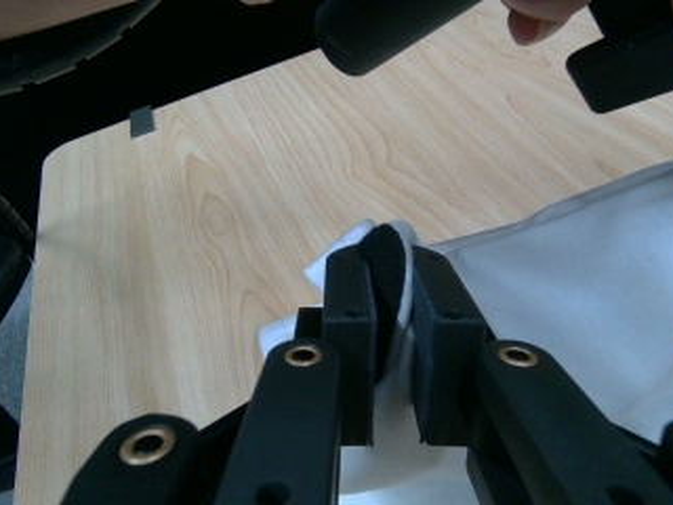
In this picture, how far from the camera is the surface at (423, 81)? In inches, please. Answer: Approximately 14.7 in.
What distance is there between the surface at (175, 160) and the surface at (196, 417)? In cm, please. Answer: Roughly 21.7 cm.
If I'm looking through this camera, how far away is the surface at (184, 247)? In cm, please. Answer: Looks like 29.3 cm.
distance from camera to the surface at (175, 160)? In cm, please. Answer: It's roughly 35.9 cm from the lens.
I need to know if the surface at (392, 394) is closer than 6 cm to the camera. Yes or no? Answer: no
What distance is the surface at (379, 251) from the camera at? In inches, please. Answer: The camera is 4.0 in from the surface at (379, 251).
